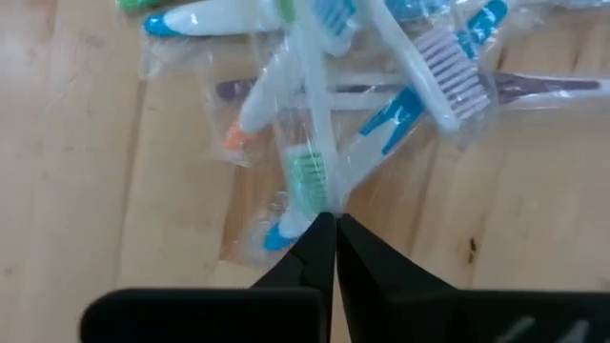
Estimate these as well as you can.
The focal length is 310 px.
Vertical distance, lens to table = 12.6 cm
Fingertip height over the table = 1.9 cm
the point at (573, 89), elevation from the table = 1.5 cm
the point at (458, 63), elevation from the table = 3.1 cm
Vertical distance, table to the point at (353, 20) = 1.6 cm
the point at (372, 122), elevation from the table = 1.6 cm
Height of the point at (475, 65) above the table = 3.1 cm
